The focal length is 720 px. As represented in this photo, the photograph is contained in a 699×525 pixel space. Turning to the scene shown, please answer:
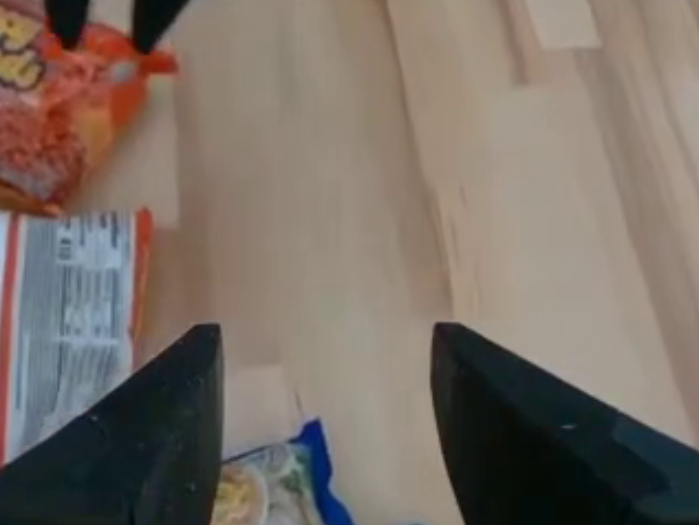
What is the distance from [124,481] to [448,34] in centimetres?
43.5

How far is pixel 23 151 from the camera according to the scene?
33.9cm

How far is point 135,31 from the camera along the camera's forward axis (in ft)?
0.97

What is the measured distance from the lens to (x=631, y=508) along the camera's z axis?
6.3 cm

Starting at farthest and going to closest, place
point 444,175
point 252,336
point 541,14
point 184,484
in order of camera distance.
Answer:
point 541,14 → point 444,175 → point 252,336 → point 184,484

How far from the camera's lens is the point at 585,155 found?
0.44 meters

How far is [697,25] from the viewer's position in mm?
491

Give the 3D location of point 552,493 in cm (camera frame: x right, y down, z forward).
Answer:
(2.0, 2.3, 7.5)

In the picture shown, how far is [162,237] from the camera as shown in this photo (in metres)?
0.37

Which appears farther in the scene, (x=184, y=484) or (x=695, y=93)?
(x=695, y=93)

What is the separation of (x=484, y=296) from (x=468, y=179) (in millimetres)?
70

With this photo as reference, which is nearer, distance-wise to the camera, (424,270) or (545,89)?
(424,270)

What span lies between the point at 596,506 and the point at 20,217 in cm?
31.3

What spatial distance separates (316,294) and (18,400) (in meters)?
0.15

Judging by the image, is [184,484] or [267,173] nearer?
[184,484]

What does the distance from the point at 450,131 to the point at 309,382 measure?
0.567ft

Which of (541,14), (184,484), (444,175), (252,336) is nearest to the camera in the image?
(184,484)

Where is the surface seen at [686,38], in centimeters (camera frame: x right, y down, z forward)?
(21.9, -14.7, 48.6)

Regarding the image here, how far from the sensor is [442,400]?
0.10 meters

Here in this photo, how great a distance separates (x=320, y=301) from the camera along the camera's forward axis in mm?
377

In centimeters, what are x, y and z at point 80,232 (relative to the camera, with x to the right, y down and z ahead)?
(-12.8, -1.4, 32.8)

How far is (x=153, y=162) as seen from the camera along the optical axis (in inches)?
15.29

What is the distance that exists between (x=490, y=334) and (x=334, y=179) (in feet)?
0.39
